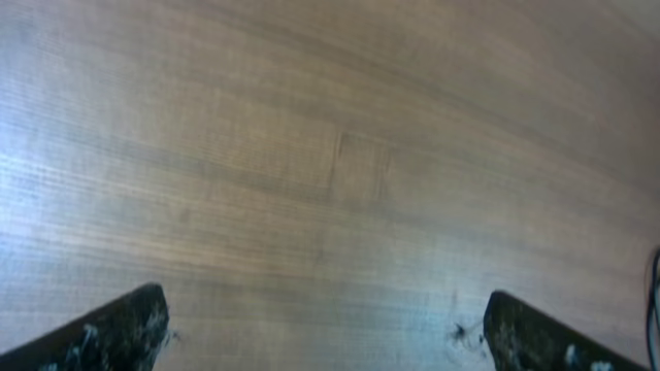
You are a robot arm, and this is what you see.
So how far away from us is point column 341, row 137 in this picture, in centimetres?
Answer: roughly 21.1 cm
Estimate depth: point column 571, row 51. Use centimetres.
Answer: roughly 35.2 cm
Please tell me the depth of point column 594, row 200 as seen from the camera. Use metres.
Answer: roughly 0.316 m
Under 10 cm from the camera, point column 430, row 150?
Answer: no
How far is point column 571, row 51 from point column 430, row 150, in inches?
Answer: roughly 9.7 in
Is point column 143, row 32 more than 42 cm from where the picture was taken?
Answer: no
